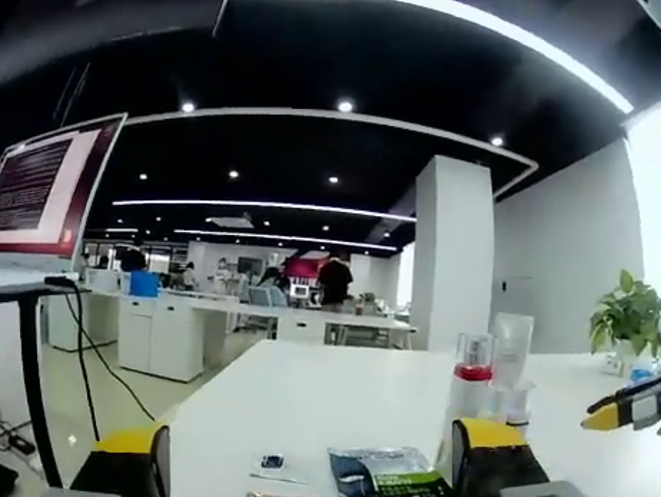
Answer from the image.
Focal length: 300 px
Q: Let me know the depth of the spot at pixel [286, 216]. (in m) Digits only.
A: 4.89
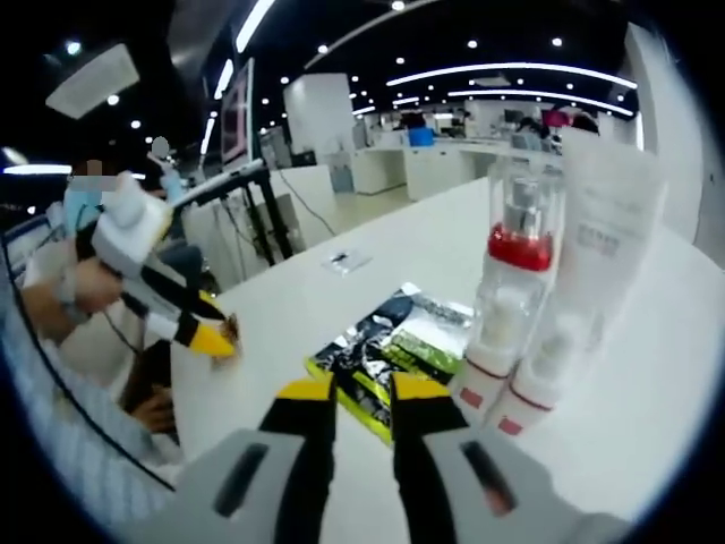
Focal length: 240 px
Q: Let me know the depth of the spot at pixel [448, 204]. (in m) Digits only.
A: 0.62
